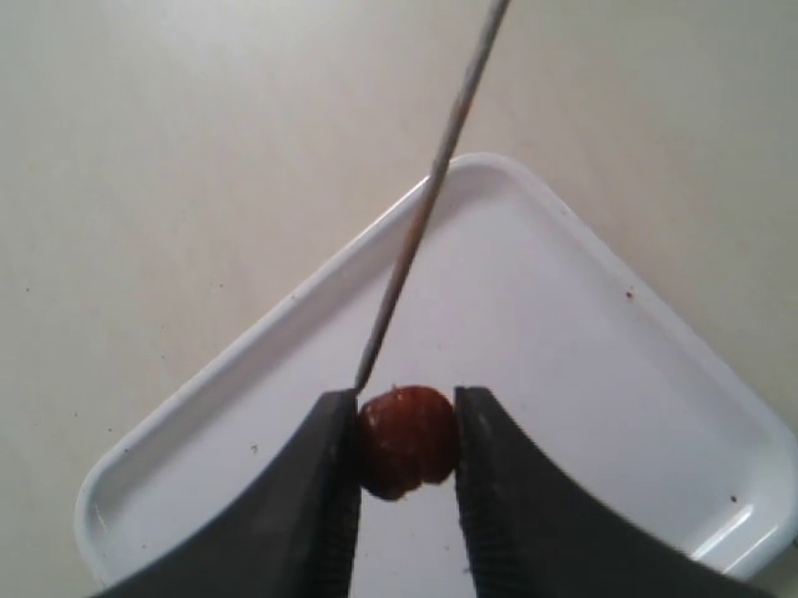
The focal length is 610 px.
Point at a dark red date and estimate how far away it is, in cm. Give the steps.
Pixel: (405, 424)
Edges: (403, 388), (411, 488)
Size in pixels = √((411 - 403)² + (488 - 388)²) = 100 px
Real size ≈ 1.8 cm
Depth = focal length · real size / size in pixels = 610 · 1.8 / 100 = 11.0 cm
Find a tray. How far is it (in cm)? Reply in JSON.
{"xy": [519, 305], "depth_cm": 25.9}
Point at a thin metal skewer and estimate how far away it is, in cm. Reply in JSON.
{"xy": [461, 106], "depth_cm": 28.2}
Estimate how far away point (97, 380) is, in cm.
29.5
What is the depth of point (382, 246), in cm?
27.5
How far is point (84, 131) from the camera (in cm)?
32.4
